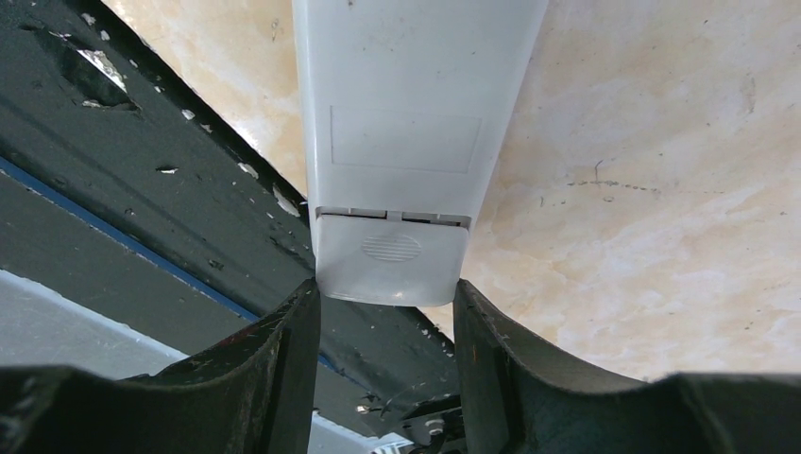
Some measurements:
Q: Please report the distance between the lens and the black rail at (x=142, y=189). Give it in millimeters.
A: The camera is 138 mm from the black rail at (x=142, y=189).
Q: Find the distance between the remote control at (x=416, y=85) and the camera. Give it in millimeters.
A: 95 mm, roughly.
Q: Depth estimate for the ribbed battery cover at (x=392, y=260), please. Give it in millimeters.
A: 135 mm, roughly.
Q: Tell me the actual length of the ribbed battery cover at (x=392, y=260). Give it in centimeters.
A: It comes to about 4.7 cm.
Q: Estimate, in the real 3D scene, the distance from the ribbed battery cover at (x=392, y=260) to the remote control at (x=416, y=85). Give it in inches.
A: Just about 2.3 in.
